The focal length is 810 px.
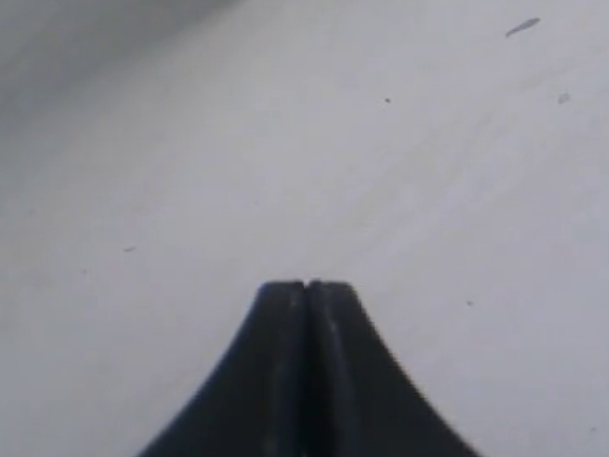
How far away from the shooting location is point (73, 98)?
275mm

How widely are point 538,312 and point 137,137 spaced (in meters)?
0.169

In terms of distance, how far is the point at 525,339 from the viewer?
329 mm

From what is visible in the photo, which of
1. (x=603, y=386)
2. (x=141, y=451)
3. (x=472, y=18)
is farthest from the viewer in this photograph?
(x=603, y=386)

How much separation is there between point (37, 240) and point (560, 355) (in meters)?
0.205

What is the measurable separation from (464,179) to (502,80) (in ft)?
0.131

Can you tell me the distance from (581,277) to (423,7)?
125 millimetres

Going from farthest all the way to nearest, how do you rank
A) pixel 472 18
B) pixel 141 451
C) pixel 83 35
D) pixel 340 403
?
pixel 141 451
pixel 472 18
pixel 83 35
pixel 340 403

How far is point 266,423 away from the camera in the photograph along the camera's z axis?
8.2cm

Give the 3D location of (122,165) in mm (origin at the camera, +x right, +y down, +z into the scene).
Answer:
(-64, -22, 284)

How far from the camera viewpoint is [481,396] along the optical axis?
332 millimetres

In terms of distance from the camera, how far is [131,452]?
0.313 m

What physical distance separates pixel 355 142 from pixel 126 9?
9.4cm

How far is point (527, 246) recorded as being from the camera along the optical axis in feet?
1.046

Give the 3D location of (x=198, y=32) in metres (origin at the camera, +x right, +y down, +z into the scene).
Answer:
(-0.037, -0.068, 0.276)

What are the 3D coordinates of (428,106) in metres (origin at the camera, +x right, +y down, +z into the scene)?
(0.046, -0.045, 0.297)

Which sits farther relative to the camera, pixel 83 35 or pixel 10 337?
pixel 10 337

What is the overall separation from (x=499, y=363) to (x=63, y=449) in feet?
0.548

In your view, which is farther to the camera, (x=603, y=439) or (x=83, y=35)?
(x=603, y=439)

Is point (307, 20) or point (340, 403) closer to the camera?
point (340, 403)

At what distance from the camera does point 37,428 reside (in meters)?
0.304

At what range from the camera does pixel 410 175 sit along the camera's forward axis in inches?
11.94

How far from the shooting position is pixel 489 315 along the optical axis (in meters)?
0.324
